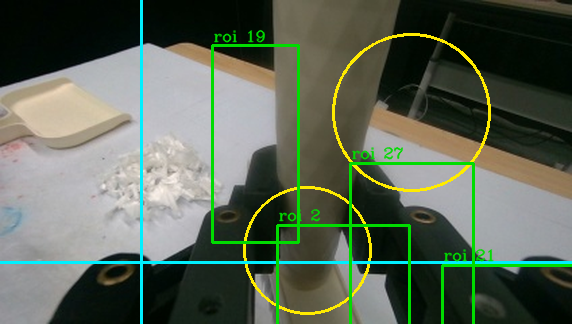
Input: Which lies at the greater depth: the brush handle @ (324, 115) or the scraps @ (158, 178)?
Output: The scraps
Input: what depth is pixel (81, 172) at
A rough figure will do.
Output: 33 cm
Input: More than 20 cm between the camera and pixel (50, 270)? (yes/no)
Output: Yes
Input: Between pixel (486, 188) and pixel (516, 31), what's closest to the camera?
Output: Pixel (486, 188)
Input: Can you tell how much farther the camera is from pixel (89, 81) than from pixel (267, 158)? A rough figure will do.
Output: 40 cm
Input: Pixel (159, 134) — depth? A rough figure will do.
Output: 39 cm
